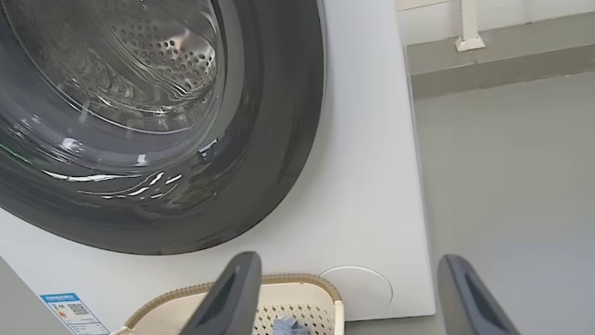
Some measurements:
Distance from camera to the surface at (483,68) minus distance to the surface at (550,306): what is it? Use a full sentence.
The surface at (483,68) is more remote from the camera than the surface at (550,306) by 57.6 centimeters.
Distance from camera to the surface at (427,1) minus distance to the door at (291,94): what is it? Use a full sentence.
The surface at (427,1) is more remote from the camera than the door at (291,94) by 76.7 centimeters.
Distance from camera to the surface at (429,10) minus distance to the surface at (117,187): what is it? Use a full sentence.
The surface at (429,10) is more remote from the camera than the surface at (117,187) by 70.1 centimeters.
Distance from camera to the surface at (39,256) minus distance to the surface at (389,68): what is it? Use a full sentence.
The surface at (39,256) is more remote from the camera than the surface at (389,68) by 21.5 centimeters.
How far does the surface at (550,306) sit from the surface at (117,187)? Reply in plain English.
Straight-line distance, the surface at (117,187) to the surface at (550,306): 55.1 centimeters.
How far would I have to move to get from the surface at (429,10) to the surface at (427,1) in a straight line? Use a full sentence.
The Euclidean distance from the surface at (429,10) to the surface at (427,1) measures 5.6 centimeters.
